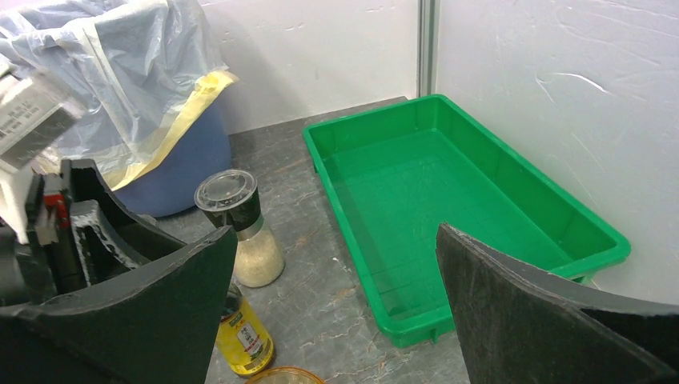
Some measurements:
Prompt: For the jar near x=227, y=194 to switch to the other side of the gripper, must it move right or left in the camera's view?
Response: right

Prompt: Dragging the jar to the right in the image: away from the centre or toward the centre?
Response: toward the centre

